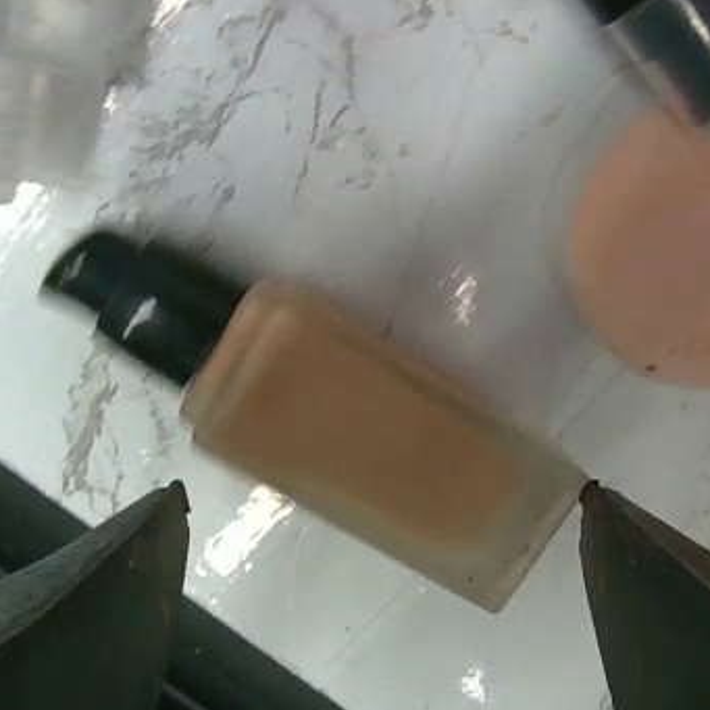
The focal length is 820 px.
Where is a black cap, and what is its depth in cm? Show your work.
Position in the image: (167, 305)
Endpoints: (111, 340), (169, 248)
Size in pixels = sqrt((169 - 111)^2 + (340 - 248)^2) = 109 px
True size ≈ 2.1 cm
Distance = focal length * true size / size in pixels = 820 * 2.1 / 109 = 15.8 cm
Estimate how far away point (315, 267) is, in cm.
16.3
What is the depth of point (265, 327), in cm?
13.6
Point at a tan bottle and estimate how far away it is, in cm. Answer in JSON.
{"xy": [315, 404], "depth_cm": 14.0}
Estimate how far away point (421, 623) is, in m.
0.189
